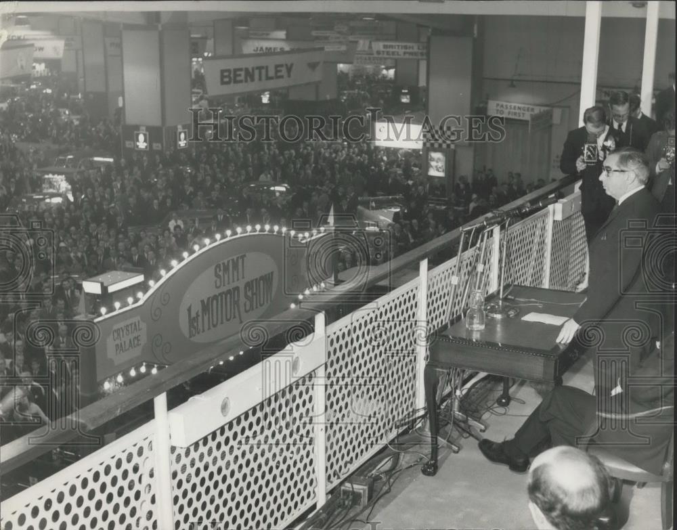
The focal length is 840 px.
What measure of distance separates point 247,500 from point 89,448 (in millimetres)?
708

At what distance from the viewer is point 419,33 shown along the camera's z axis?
26.5m

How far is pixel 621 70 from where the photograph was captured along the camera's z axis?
21562mm

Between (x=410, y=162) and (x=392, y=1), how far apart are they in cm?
759

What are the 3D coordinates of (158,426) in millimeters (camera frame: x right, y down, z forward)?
(-638, 574, 2973)

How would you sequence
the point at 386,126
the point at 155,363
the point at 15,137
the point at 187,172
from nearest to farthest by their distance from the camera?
the point at 155,363 → the point at 187,172 → the point at 386,126 → the point at 15,137

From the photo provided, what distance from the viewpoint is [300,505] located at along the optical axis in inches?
153

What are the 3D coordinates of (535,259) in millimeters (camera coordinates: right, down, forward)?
(1452, -40, 6164)

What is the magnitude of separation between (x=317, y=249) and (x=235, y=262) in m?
1.66

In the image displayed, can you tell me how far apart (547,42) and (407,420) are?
20487 mm

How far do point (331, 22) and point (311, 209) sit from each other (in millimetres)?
8012

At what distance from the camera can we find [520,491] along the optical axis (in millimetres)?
4039

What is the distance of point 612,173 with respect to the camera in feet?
13.2

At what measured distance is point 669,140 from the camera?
6.03 meters

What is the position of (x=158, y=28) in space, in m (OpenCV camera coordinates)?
(-4.04, -5.32, 18.81)

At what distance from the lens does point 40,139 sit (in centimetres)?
3020

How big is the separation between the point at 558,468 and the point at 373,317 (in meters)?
2.09

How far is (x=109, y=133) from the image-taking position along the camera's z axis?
93.2 feet

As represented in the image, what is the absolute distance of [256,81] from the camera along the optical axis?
13383 millimetres

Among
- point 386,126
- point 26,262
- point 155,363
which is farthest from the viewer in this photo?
point 386,126

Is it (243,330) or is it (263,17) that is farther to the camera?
(263,17)

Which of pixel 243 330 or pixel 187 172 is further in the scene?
pixel 187 172

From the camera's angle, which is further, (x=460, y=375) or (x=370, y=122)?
(x=370, y=122)
